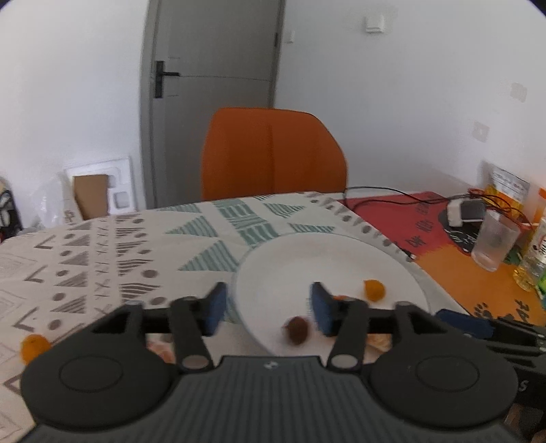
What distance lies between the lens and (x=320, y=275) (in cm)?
29.9

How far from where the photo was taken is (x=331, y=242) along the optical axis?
1.056 feet

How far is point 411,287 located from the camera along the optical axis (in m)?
0.256

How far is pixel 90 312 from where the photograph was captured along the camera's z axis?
20.6 centimetres

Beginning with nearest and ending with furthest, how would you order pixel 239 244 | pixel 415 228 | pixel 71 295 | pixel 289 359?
pixel 289 359 < pixel 71 295 < pixel 239 244 < pixel 415 228

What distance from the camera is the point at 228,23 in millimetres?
1177

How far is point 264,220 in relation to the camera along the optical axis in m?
0.408

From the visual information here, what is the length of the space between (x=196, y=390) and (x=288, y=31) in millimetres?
1796

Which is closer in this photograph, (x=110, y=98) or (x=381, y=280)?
(x=381, y=280)

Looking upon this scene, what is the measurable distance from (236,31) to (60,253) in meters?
1.597

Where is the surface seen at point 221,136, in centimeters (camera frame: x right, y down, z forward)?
(-13.1, -24.3, 63.2)

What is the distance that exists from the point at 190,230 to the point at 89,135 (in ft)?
4.468

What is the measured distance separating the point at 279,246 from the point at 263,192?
471mm

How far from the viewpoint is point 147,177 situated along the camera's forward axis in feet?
4.772

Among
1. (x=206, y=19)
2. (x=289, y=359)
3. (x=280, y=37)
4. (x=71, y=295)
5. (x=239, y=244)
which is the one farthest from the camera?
(x=280, y=37)

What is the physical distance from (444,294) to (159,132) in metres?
1.569

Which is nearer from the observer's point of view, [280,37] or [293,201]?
[293,201]

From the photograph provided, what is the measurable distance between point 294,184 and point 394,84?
584 millimetres

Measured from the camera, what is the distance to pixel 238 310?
0.205 metres

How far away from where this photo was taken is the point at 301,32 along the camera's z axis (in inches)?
46.28

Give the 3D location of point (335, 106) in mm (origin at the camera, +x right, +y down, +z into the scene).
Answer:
(313, -594, 1110)

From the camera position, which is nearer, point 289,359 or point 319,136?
point 289,359

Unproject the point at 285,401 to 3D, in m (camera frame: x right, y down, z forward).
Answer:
(0.003, 0.038, 0.046)
